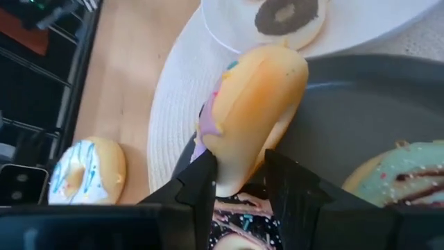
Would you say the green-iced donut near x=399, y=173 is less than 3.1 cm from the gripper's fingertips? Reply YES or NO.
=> NO
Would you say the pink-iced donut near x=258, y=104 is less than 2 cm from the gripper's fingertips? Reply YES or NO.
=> NO
